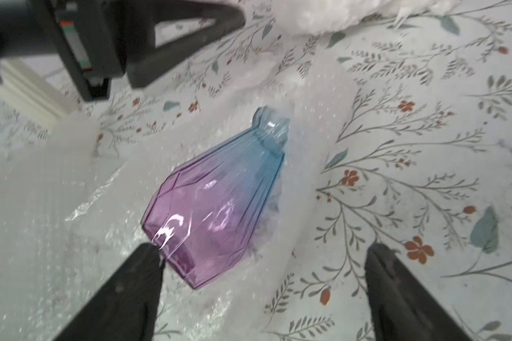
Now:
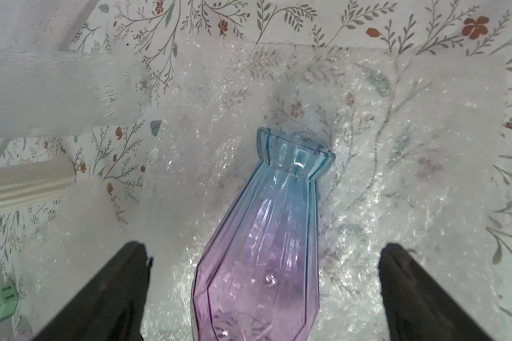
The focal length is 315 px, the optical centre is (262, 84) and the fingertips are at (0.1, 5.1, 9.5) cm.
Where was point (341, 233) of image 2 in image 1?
[274, 209]
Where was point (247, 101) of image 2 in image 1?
[246, 107]
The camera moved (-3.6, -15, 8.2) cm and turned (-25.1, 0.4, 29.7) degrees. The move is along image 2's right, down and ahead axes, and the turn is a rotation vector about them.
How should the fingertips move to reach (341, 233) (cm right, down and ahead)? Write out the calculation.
Match in image 1: (274, 209)
Lens distortion: small
With the camera's turn undone = (274, 209) rotated by (25.1, -0.4, -29.7) degrees = (294, 51)
Parallax in y = 51 - 233 = -182 px
Pixels from centre = 51 - 84 = -33 px
Depth = (focal length * move down - pixels from centre * move ahead) / parallax = (315 * (-15) - (-33) * 8.2) / (-182) = (-4725 - (-270.6)) / (-182) = -4454.4 / (-182) = 24.5 cm
Right of the camera ≈ 6.1 cm
Down from the camera ≈ 10.9 cm
From the fingertips = (right, down, depth) - fingertips = (6.1, 10.9, 24.5) - (0.1, 5.1, 9.5) = (6.0, 5.8, 15.0) cm
Between the fingers? no
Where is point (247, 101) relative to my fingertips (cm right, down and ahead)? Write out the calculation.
Match in image 1: (246, 107)
Lens distortion: small
With the camera's turn undone = (246, 107) rotated by (25.1, -0.4, -29.7) degrees = (220, -24)
Parallax in y = -24 - 101 = -125 px
Pixels from centre = -24 - 84 = -108 px
Depth = (focal length * move down - pixels from centre * move ahead) / parallax = (315 * (-15) - (-108) * 8.2) / (-125) = (-4725 - (-885.6)) / (-125) = -3839.4 / (-125) = 30.7 cm
Right of the camera = (x - centre x) * depth / focal length = (247 - 262) * 30.7 / 315 = -1.5 cm
Down from the camera = (y - centre y) * depth / focal length = (101 - 84) * 30.7 / 315 = 1.7 cm
From the fingertips = (right, down, depth) - fingertips = (-1.5, 1.7, 30.7) - (0.1, 5.1, 9.5) = (-1.6, -3.4, 21.2) cm
Between the fingers? no
